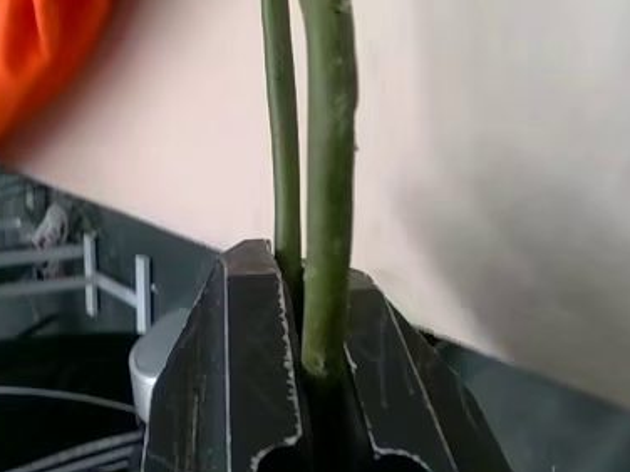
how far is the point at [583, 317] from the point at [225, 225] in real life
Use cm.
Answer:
My estimate is 10 cm.
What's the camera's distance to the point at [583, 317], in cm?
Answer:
The point at [583, 317] sits about 11 cm away.
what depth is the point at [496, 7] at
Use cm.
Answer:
The point at [496, 7] sits about 11 cm away.
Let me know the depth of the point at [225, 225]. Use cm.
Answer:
That's 18 cm.
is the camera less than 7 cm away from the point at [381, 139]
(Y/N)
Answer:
N
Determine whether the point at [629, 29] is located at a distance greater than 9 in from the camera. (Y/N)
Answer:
N
